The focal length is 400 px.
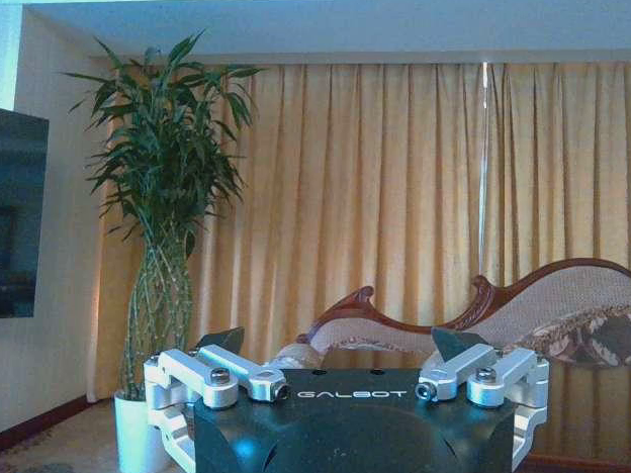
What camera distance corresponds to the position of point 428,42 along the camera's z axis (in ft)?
7.45

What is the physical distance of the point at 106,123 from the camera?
103.93 inches

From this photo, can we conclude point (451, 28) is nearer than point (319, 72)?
Yes

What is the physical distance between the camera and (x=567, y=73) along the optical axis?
2.49m

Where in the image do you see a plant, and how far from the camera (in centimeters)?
(166, 198), 188.9 centimeters

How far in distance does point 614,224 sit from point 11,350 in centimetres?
343.7

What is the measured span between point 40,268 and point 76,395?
2.855 ft

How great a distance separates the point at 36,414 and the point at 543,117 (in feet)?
11.35

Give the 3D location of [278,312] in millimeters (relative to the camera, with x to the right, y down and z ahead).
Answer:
(-234, 489, 2536)

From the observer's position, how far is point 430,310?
2.44 m

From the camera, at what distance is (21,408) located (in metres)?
2.08

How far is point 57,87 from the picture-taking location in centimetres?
227.4

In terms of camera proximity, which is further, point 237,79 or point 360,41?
point 237,79

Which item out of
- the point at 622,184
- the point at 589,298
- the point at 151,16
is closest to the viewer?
the point at 589,298

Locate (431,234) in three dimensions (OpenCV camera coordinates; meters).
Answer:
(0.721, -0.009, 2.465)

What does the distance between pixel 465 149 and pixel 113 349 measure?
2.65m

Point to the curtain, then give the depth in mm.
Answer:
(397,198), 2501 mm

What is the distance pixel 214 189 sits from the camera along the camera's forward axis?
2.61m

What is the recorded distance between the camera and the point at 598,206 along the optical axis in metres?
2.40
